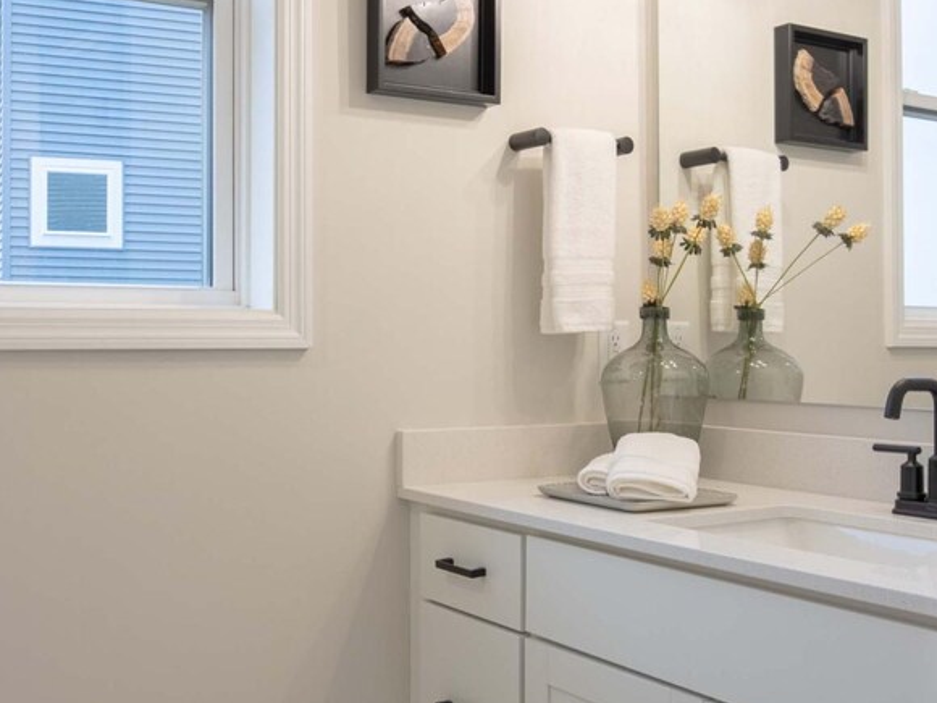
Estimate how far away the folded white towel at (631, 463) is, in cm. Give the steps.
Endpoints: (579, 470), (699, 478)
Actual size ~ 18.6 cm
Size in pixels = sqrt((699 - 579)**2 + (478 - 470)**2) = 120 px
Focal length ~ 1190 px
Distance = focal length * actual size / size in pixels = 1190 * 18.6 / 120 = 184.4 cm
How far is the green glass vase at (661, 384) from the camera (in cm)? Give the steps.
Endpoints: (656, 305), (656, 432)
Actual size ~ 22.5 cm
Size in pixels = 432 - 305 = 127 px
Distance = focal length * actual size / size in pixels = 1190 * 22.5 / 127 = 210.8 cm
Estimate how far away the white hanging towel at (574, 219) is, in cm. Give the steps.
Endpoints: (582, 129), (577, 334)
Actual size ~ 36.6 cm
Size in pixels = sqrt((582 - 577)**2 + (334 - 129)**2) = 205 px
Distance = focal length * actual size / size in pixels = 1190 * 36.6 / 205 = 212.5 cm
